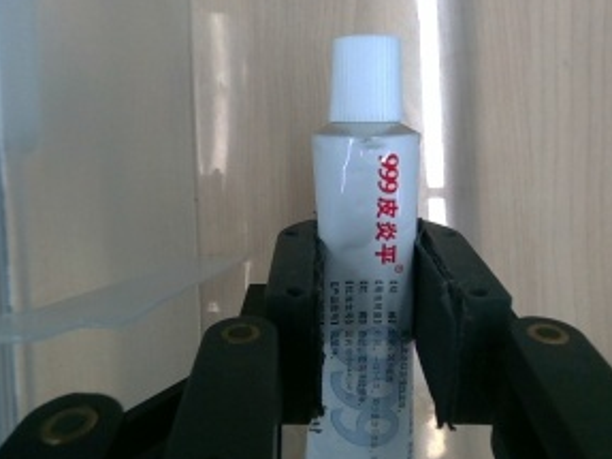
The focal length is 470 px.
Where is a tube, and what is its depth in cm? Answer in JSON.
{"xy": [365, 146], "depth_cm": 8.5}
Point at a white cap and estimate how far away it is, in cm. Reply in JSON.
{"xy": [365, 101], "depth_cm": 8.9}
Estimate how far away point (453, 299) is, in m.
0.077
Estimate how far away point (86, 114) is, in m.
0.156
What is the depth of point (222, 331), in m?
0.072
